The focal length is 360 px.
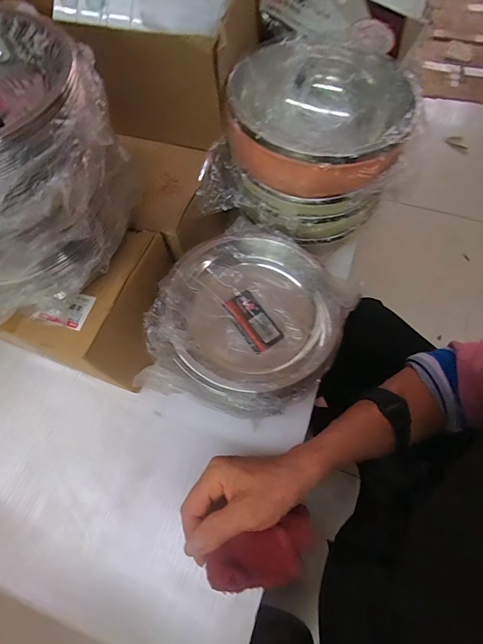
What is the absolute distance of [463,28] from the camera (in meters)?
1.243

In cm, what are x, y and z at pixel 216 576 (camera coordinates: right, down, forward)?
(-1.9, 19.9, 28.2)

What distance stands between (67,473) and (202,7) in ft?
1.444

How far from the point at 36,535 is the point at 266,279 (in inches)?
13.45

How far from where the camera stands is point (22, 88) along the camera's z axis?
234mm

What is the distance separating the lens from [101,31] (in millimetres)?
281

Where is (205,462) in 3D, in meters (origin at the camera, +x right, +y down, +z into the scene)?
(-0.039, 0.151, 0.387)

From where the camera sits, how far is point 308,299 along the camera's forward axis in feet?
1.035

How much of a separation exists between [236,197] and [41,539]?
1.294 ft

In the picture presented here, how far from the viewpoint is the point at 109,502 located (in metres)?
0.375

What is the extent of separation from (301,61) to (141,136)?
17.3 cm

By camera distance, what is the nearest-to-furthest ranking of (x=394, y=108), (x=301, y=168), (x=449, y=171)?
(x=301, y=168) < (x=394, y=108) < (x=449, y=171)

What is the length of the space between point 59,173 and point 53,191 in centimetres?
1.0

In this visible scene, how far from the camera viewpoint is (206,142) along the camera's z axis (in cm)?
37.2

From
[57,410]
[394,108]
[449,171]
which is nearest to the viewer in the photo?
[394,108]

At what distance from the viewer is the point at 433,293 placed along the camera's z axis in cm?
119.7

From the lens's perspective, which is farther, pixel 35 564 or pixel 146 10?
pixel 35 564

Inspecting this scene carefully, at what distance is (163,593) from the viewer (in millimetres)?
345

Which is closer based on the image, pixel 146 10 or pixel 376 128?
pixel 146 10

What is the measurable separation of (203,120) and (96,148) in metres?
0.152

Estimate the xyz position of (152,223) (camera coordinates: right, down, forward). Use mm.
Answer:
(-91, -100, 368)

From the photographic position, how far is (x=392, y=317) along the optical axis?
1.598 ft

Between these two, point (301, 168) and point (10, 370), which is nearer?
point (301, 168)
